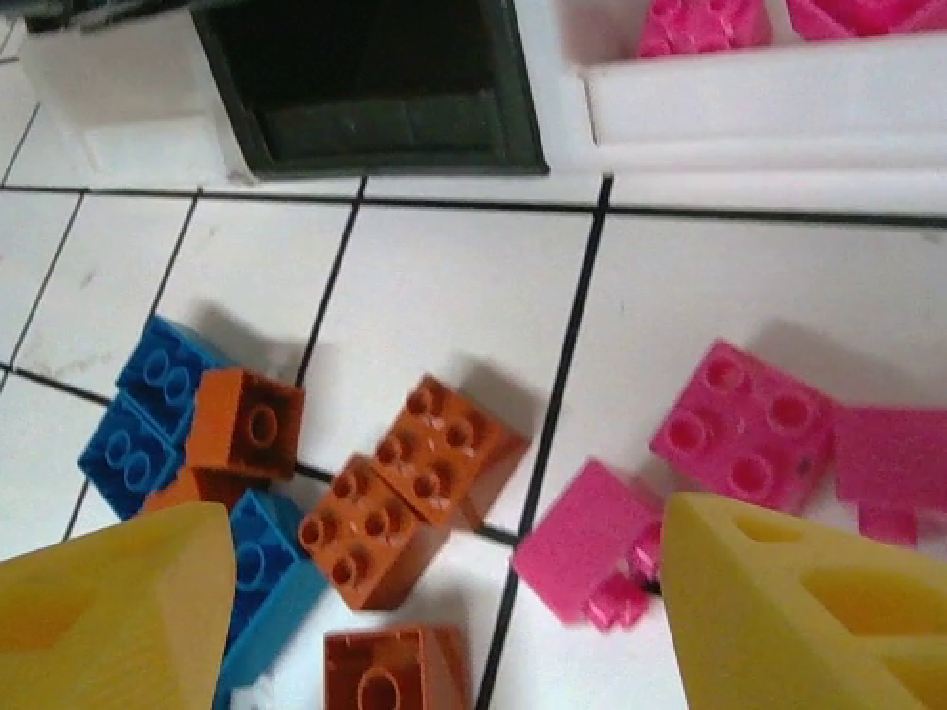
Suppose something hits the orange-brown brick at (364, 538) on the side next to the blue brick at (127, 458). Does the orange-brown brick at (364, 538) move right or left in the image?
Right

If a sideways scanning beam hits the blue lego at (280, 582) after the blue brick at (127, 458), is it travelling toward the right or left?
Right

